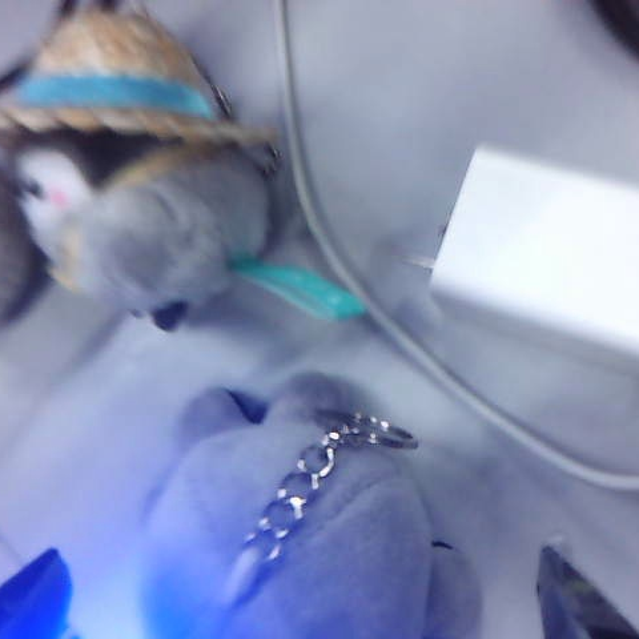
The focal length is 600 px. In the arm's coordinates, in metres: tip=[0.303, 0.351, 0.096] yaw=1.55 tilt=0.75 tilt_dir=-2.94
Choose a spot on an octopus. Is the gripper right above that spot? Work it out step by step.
Octopus: pixel (322, 561)
Going straight down, the gripper lands at: (318, 540)
Gap right in the picture ≈ 0.001 m
Gap up in the picture ≈ -0.003 m
Picture right, in the arm's axes = (cos(yaw), sin(yaw)) = (cos(1.55), sin(1.55)) = (0.021, 1.000)
Picture up, in the arm's axes = (-sin(yaw), cos(yaw)) = (-1.000, 0.021)
Move = gap right × picture right + gap up × picture up = 0.001 × (0.021, 1.000) + (-0.003) × (-1.000, 0.021) = (0.003, 0.001) m
New position = tip + move = (0.303, 0.351) + (0.003, 0.001) = (0.306, 0.352) m
Distance to move = √(0.003² + 0.001²) = 0.003 m
Lined up (within 0.02 m)? 0.003 < 0.02, so yes
